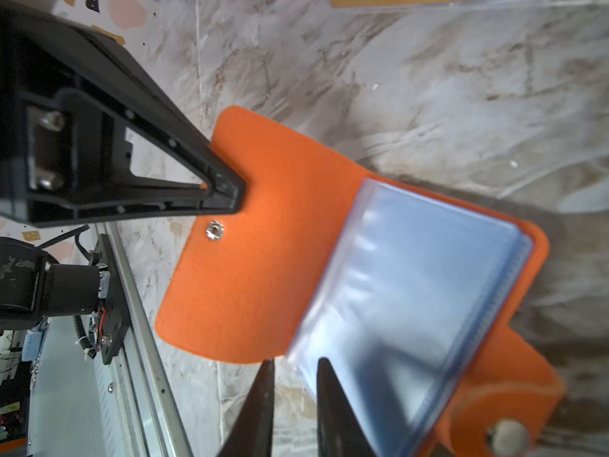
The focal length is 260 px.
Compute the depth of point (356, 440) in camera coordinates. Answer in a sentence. Point (356, 440) lies at roughly 6.1 centimetres from the camera.
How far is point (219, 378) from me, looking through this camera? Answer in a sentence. From the lens, point (219, 378) is about 18.4 centimetres away.
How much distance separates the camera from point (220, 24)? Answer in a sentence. Relative to the camera, point (220, 24) sits at a depth of 27.4 centimetres.
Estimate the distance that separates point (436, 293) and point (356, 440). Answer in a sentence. A straight line from point (436, 293) to point (356, 440) would be 5.3 centimetres long.
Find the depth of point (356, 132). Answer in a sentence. The camera sees point (356, 132) at a depth of 14.3 centimetres.
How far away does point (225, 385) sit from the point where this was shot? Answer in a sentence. Looking through the camera, point (225, 385) is about 17.9 centimetres away.
